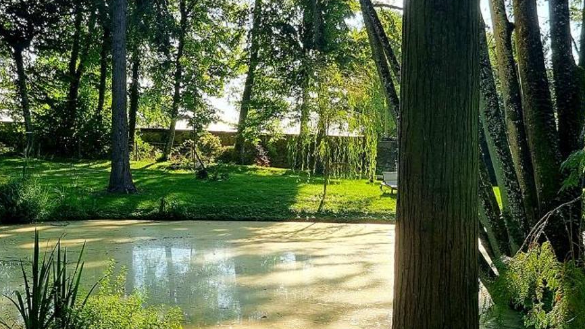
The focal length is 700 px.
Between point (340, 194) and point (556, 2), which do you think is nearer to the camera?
point (556, 2)

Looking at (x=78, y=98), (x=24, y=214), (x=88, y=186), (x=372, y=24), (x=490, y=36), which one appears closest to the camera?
(x=372, y=24)

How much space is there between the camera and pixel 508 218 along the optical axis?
22.7 feet

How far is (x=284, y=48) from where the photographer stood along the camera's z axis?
81.0 ft

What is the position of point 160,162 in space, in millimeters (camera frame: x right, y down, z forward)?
(-4746, -9, 27553)

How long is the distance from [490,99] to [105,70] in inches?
1060

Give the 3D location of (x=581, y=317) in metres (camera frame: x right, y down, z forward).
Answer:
(1.33, 0.70, 3.03)

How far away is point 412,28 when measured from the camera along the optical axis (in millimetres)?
2868

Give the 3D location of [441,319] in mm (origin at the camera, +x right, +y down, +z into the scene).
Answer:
(602, 625, 2749)

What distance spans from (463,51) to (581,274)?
3.83ft

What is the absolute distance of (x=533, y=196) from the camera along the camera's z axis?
21.6 ft

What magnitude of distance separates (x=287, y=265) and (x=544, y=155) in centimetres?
519

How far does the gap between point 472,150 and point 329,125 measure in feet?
45.4

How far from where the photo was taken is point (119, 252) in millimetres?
11357

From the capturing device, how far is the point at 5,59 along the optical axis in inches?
1306

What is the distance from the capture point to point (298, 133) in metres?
20.1

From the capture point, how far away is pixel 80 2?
1113 inches

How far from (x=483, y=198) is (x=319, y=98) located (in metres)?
9.59

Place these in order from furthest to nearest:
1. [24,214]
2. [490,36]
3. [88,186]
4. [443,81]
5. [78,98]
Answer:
[78,98]
[88,186]
[24,214]
[490,36]
[443,81]

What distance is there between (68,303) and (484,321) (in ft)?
14.2

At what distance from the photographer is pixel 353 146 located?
16.9m

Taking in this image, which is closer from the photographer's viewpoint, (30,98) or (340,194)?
(340,194)

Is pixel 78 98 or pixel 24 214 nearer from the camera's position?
pixel 24 214
